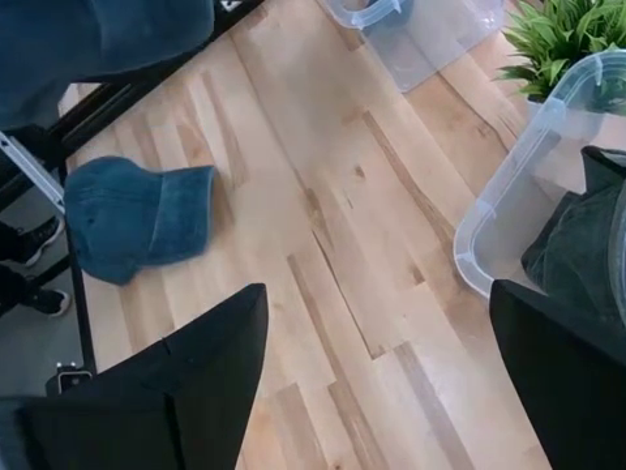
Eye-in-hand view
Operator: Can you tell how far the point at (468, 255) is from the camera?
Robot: 0.276 m
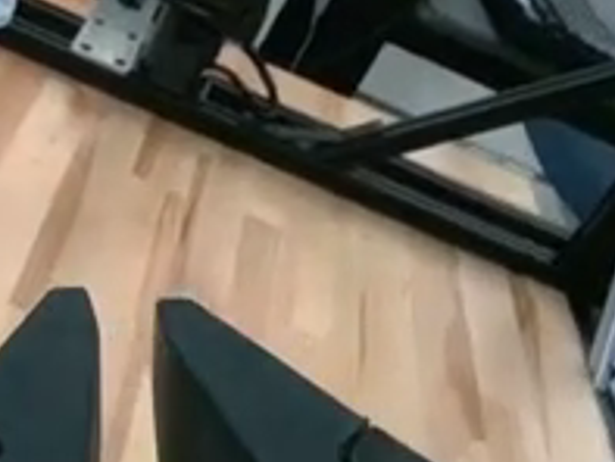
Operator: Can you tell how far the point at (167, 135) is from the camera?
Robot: 0.792 m
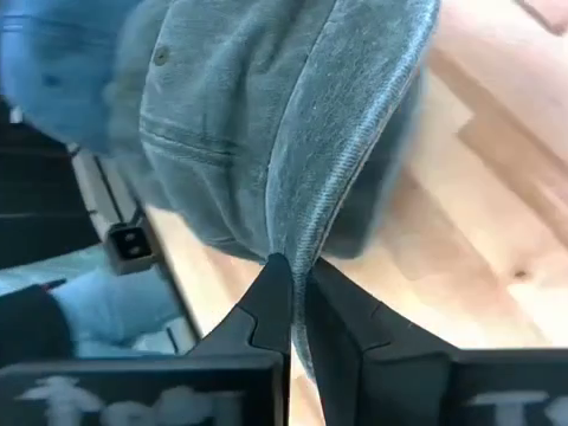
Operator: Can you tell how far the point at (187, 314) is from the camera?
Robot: 0.407 m
